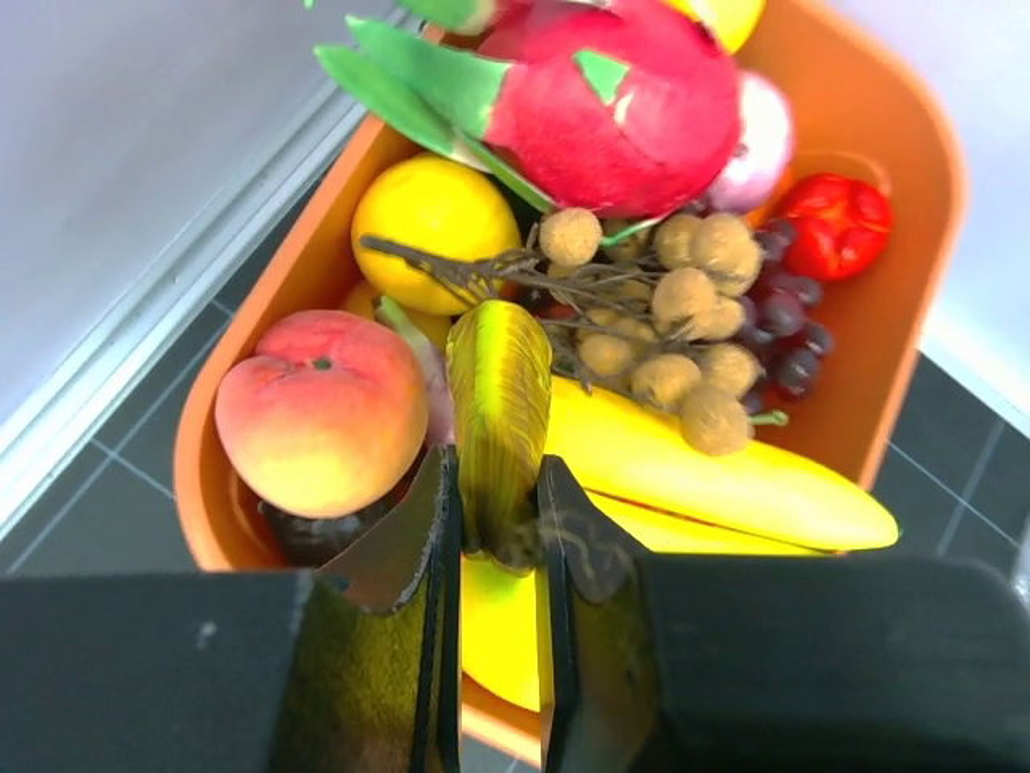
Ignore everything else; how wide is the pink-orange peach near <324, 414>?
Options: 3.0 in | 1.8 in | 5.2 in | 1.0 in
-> 3.0 in
